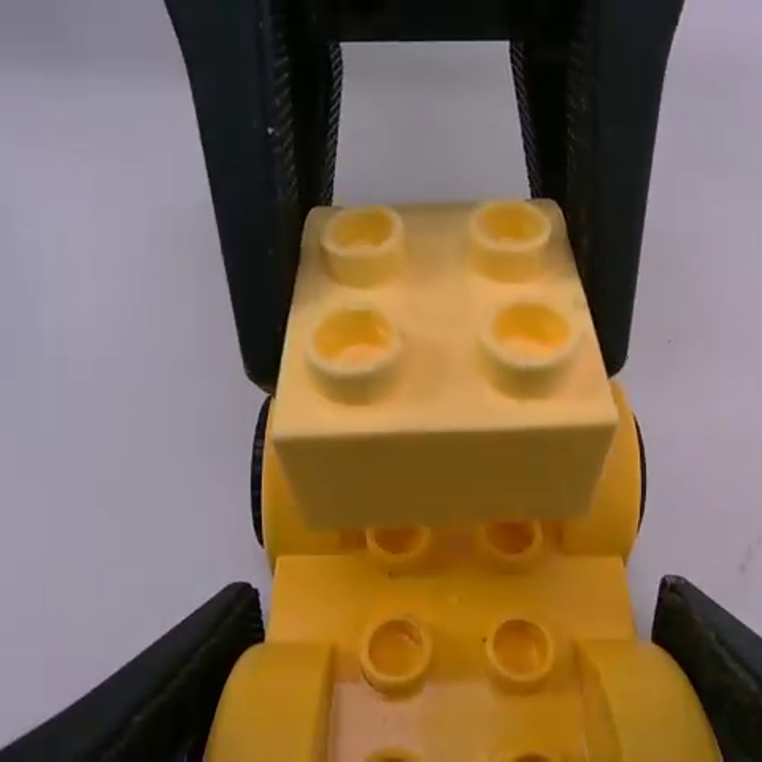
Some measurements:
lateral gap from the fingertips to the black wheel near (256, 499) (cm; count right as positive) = -3
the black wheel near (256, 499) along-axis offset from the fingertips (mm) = 8
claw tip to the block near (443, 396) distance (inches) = 2
